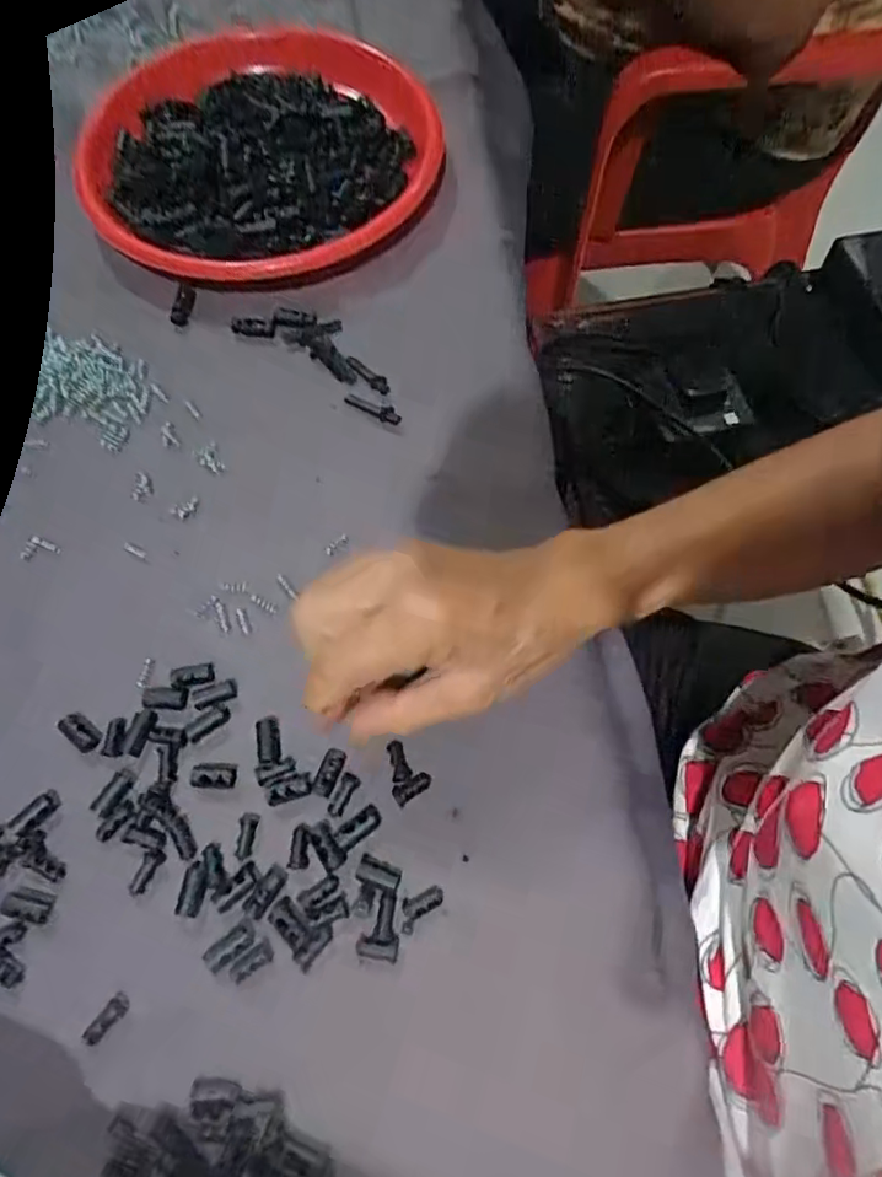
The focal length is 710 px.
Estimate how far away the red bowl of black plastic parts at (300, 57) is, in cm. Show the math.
Opposite edges: (74, 158), (445, 158)
Physical size ≈ 23.3 cm
Size in the image = 445 - 74 = 371 px
Depth = focal length × physical size / size in the image = 710 × 23.3 / 371 = 44.6 cm
